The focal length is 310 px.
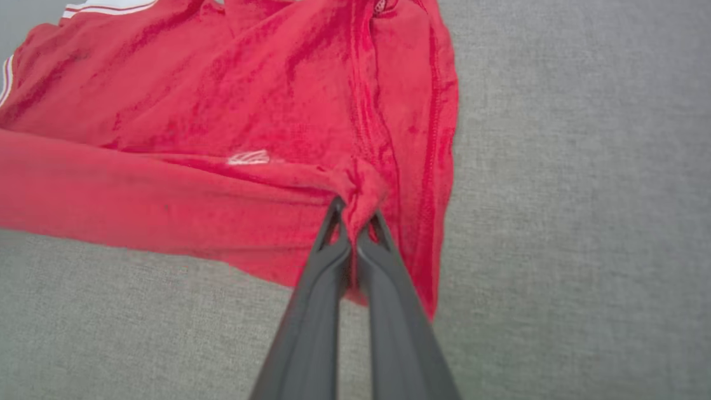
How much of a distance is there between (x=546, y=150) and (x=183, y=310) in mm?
219

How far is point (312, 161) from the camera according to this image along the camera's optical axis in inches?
7.17

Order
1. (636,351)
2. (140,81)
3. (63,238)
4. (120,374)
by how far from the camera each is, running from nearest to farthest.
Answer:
(636,351), (120,374), (63,238), (140,81)

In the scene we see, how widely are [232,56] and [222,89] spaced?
0.027 m

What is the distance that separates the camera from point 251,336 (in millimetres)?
161

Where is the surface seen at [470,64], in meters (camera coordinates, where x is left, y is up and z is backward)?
(-0.075, 0.089, -0.199)

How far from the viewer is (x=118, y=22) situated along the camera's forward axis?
10.85 inches

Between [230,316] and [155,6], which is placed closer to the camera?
[230,316]

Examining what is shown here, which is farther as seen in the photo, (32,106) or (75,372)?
(32,106)

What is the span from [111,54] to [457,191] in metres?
0.309

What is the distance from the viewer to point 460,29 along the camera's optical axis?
0.214 metres

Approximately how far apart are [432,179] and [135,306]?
0.185m

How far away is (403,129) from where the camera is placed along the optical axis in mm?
179

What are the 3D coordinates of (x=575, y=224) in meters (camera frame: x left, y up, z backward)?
(-0.108, -0.012, -0.153)

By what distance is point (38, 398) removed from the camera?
171 millimetres

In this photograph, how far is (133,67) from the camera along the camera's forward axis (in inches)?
9.71

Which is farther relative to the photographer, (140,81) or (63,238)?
(140,81)

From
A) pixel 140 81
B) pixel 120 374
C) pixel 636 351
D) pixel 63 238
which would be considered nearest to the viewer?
pixel 636 351

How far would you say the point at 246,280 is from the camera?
0.170 m

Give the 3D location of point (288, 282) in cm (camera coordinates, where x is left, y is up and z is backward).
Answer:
(3.5, -4.3, -16.3)

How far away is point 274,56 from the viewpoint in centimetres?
21.1

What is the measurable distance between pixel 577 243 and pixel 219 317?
0.609 feet

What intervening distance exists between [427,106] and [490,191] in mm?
62
